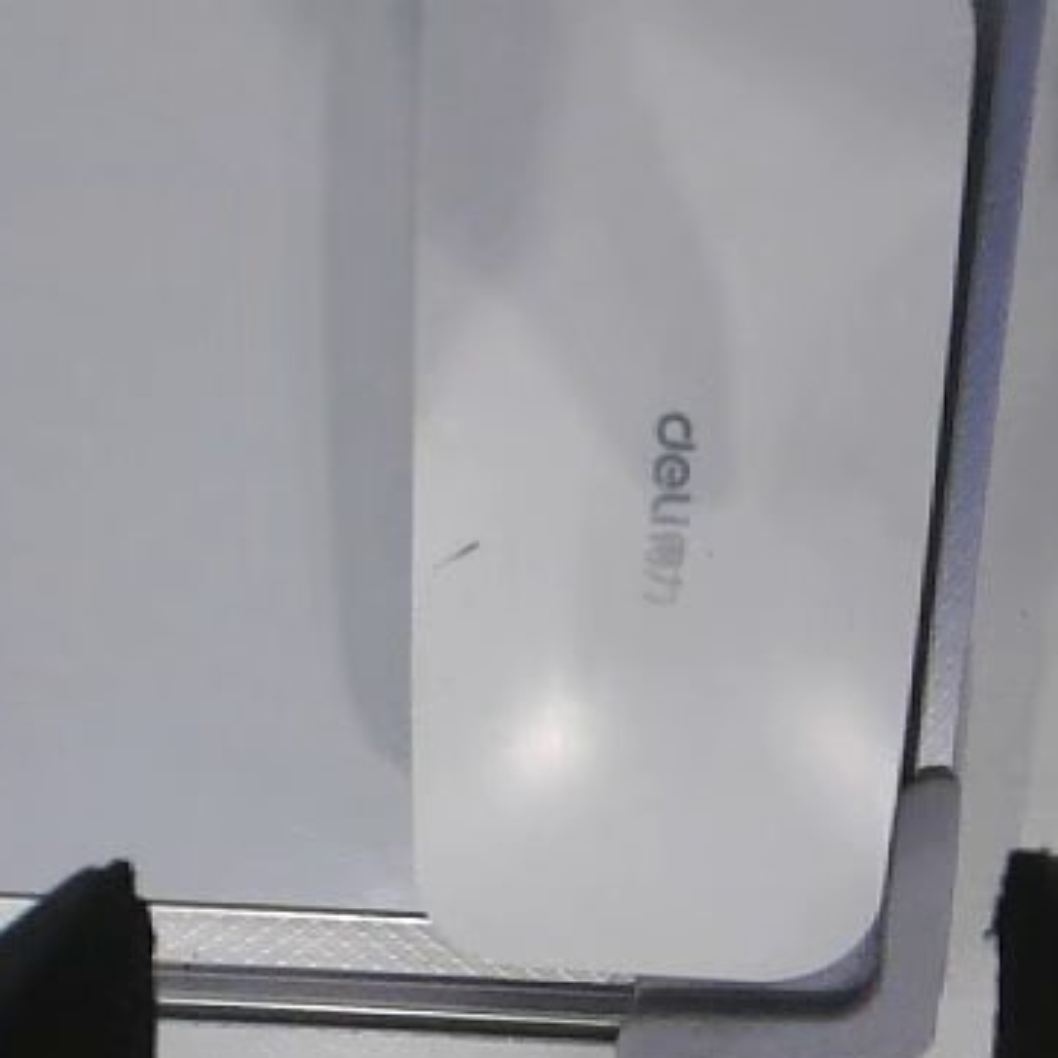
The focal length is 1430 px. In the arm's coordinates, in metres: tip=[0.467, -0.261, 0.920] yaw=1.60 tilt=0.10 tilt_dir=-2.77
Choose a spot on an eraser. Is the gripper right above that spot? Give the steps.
Eraser: pixel (661, 498)
Spot straight below the gripper: (573, 650)
Gap right in the image ~ 0.012 m
Gap up in the image ~ 0.020 m
Image right, in the arm's axes = (cos(yaw), sin(yaw)) = (cos(1.60), sin(1.60)) = (-0.029, 1.000)
Image up, in the arm's axes = (-sin(yaw), cos(yaw)) = (-1.000, -0.029)
Move = gap right * image right + gap up * image up = 0.012 * (-0.029, 1.000) + 0.020 * (-1.000, -0.029) = (-0.020, 0.011) m
New position = tip + move = (0.467, -0.261) + (-0.020, 0.011) = (0.447, -0.250) m
Distance to move = sqrt((-0.020)**2 + 0.011**2) = 0.023 m
Lined up (within 0.02 m)? 0.023 >= 0.02, so no
